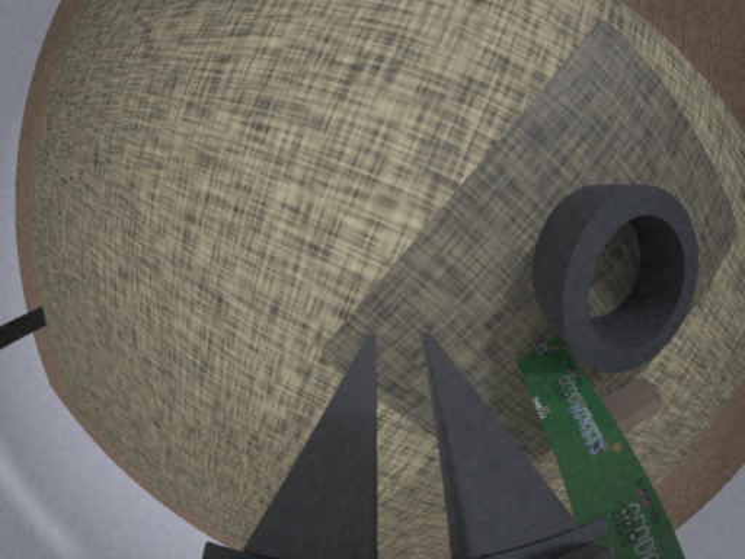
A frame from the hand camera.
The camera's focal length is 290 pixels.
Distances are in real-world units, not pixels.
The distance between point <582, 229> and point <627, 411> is 166 mm.
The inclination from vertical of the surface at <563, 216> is 0 deg.
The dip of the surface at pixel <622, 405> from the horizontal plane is 90 deg.
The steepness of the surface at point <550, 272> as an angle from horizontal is 90 deg.
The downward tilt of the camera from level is 70 deg.
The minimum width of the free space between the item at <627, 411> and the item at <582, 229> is 65 mm.
